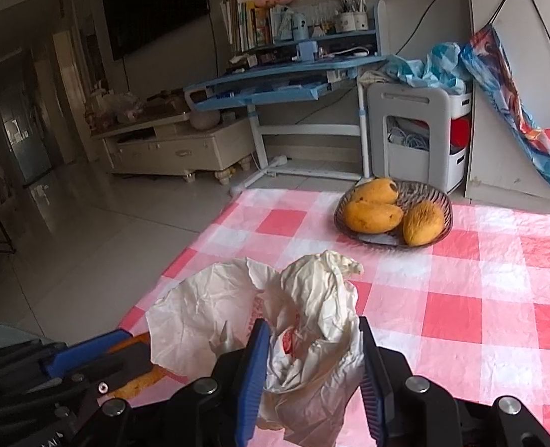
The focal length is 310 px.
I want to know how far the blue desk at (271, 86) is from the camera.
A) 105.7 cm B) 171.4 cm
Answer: A) 105.7 cm
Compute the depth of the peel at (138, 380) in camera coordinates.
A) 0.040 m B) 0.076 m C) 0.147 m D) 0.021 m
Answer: C) 0.147 m
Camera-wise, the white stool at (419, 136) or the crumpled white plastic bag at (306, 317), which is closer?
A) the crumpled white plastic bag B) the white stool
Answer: A) the crumpled white plastic bag
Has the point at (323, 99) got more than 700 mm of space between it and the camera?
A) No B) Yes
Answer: B) Yes
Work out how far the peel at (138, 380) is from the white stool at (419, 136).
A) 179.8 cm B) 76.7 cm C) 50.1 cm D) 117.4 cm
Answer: D) 117.4 cm
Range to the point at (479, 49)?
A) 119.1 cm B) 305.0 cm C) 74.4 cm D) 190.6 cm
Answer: C) 74.4 cm
